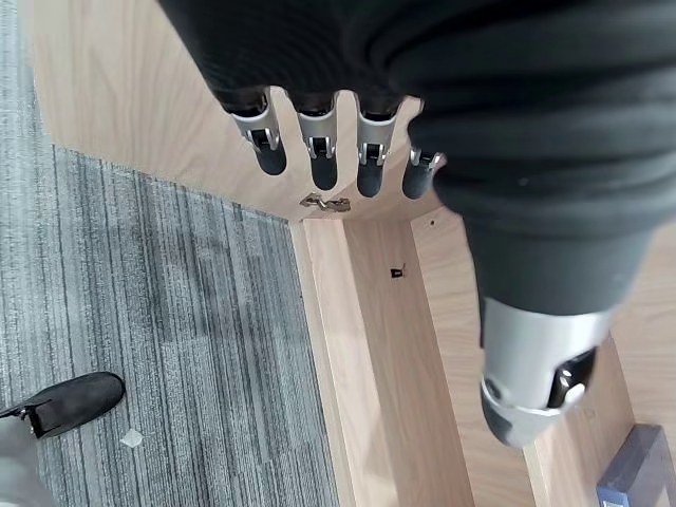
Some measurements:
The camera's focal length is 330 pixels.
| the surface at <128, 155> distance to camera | 53cm |
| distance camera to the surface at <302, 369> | 71cm |
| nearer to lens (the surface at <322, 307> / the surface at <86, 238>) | the surface at <86, 238> |
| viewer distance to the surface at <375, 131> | 14cm |
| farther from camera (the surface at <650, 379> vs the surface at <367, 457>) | the surface at <367, 457> |
